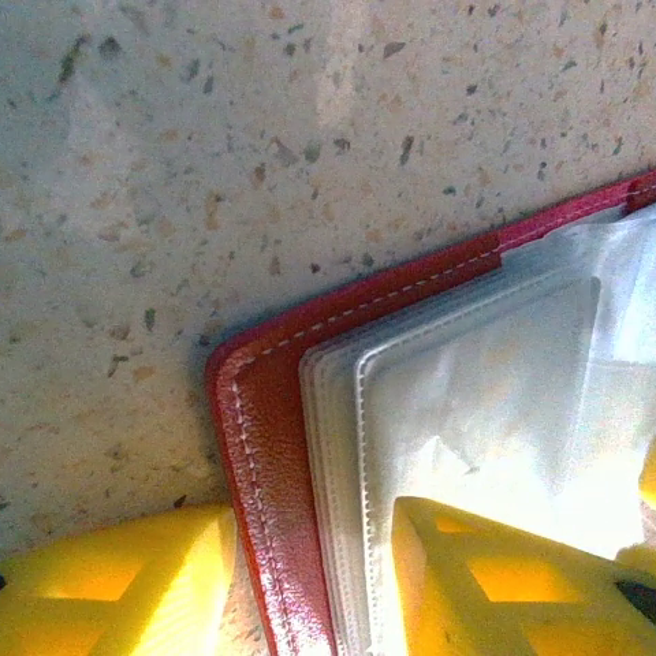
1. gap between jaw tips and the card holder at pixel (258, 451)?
About 2.0 centimeters.
